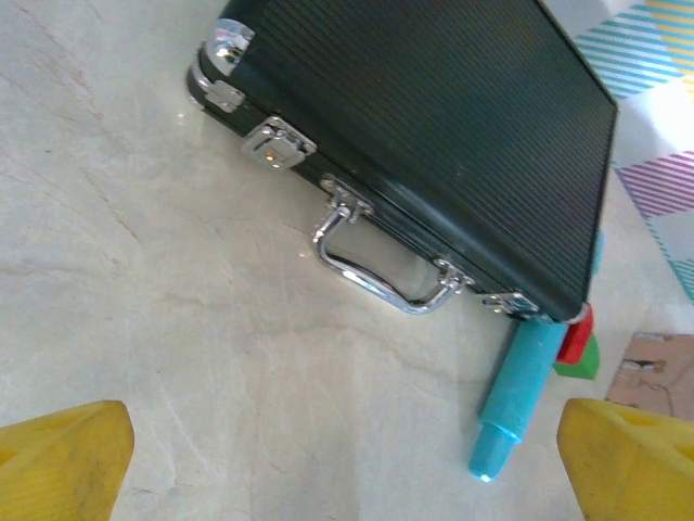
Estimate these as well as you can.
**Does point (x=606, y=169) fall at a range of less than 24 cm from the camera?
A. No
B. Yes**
A

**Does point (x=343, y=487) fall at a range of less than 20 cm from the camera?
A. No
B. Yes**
A

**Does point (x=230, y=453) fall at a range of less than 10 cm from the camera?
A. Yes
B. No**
B

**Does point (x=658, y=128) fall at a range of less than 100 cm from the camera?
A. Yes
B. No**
A

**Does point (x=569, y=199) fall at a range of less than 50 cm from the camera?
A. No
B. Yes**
B

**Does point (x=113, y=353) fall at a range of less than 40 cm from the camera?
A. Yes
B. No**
A

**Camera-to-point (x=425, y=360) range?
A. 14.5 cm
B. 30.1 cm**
B

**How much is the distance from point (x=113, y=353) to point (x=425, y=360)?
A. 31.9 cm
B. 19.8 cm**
B

